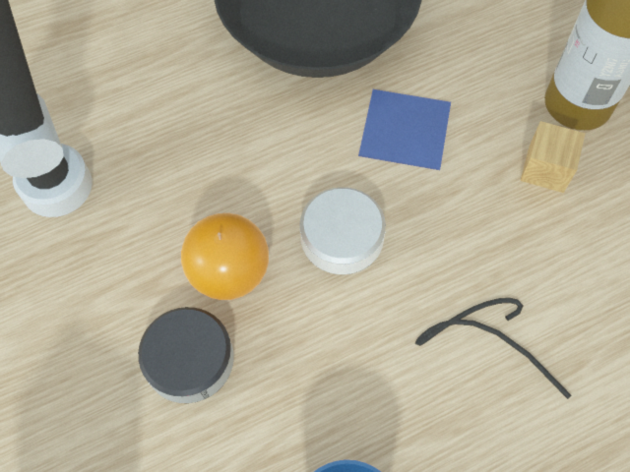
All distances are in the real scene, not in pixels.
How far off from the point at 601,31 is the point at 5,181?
0.621 metres

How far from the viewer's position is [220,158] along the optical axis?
32.41 inches

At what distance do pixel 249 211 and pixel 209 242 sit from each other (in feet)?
0.354

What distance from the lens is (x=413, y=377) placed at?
0.716m

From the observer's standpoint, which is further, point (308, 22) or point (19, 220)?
point (308, 22)

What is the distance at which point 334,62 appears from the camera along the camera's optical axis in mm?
874

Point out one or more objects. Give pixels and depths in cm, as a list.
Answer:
- cube (552, 156): 76.6 cm

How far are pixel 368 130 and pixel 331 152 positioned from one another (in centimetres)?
4.9

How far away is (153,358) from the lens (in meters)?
0.690

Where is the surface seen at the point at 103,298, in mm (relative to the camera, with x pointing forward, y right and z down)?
(754, -209, 62)

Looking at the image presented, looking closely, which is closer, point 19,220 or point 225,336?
point 225,336

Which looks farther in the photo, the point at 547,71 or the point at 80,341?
the point at 547,71

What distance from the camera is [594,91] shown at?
0.775 meters

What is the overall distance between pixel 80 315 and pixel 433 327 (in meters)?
0.345

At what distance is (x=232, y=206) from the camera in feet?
2.617

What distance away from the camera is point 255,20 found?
90.2cm

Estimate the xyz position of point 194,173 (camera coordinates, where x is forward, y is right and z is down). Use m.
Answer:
(0.815, -0.129, -0.067)

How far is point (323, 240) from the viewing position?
0.740m
